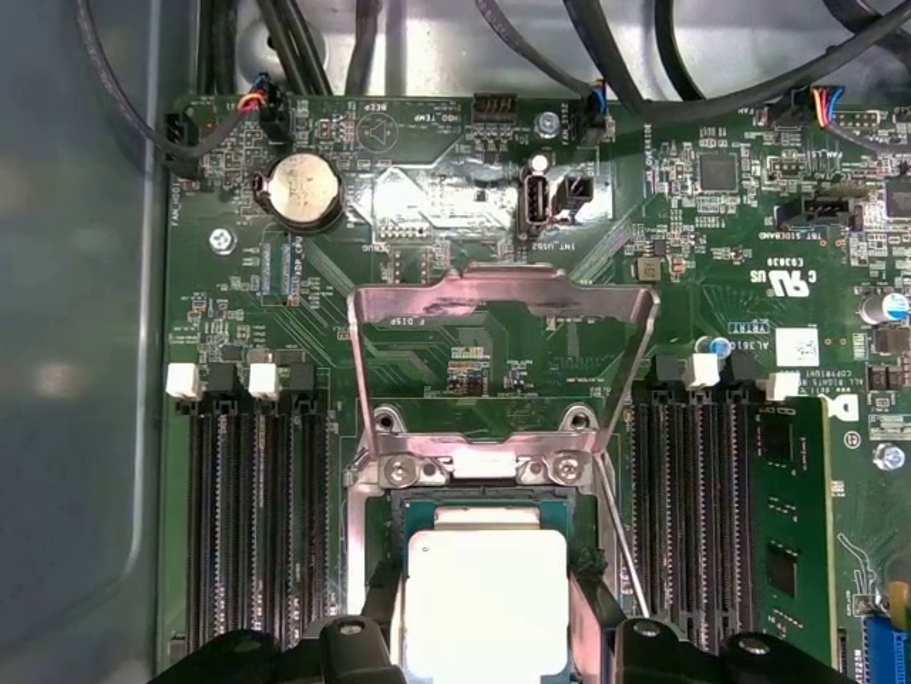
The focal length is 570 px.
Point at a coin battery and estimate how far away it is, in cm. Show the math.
Position in the image: (301, 190)
Endpoints: (274, 164), (333, 223)
Size in pixels = √((333 - 274)² + (223 - 164)²) = 83 px
Real size ≈ 2.3 cm
Depth = focal length · real size / size in pixels = 570 · 2.3 / 83 = 15.8 cm
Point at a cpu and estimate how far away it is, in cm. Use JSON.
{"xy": [484, 606], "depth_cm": 14.5}
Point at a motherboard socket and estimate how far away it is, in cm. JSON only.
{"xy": [470, 465], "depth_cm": 15.5}
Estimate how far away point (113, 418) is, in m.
0.140
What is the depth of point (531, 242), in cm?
16.6
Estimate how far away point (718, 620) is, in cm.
15.8
